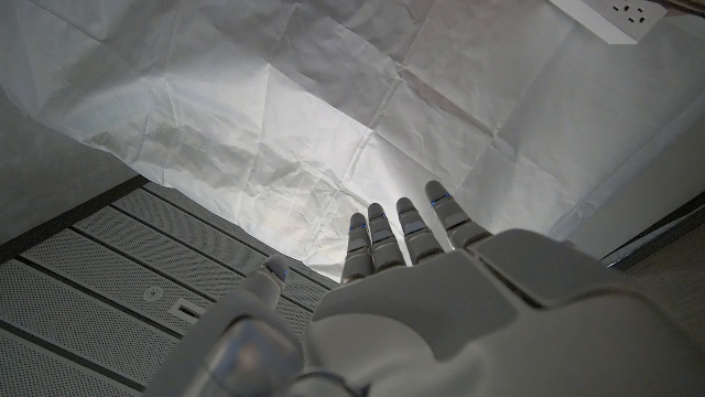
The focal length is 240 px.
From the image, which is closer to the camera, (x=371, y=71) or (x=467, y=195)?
(x=371, y=71)

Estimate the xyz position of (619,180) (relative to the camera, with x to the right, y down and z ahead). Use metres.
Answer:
(0.549, -0.046, 0.494)

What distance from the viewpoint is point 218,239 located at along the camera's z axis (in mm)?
1494

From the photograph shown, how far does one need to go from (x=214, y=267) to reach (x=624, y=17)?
1636 mm

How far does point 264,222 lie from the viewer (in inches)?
29.26

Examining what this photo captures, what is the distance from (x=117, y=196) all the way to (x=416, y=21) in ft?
5.66

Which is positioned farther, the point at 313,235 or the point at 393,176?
the point at 313,235

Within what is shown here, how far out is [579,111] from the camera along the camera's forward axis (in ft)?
1.56

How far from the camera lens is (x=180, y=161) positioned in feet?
2.30

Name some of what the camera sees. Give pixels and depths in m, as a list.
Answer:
- white backdrop [329,110]: 0.517 m

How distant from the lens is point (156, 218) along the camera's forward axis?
139.9 cm

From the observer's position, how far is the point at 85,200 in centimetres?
127.6

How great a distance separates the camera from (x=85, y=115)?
726 mm

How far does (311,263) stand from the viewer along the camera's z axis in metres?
0.78

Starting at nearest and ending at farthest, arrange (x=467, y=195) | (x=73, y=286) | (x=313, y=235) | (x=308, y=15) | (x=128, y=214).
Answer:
(x=308, y=15) < (x=467, y=195) < (x=313, y=235) < (x=73, y=286) < (x=128, y=214)

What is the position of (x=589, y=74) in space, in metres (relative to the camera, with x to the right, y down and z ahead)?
(0.453, -0.224, 0.457)

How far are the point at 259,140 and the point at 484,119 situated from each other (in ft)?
1.71

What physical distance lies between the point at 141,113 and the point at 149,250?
870 mm
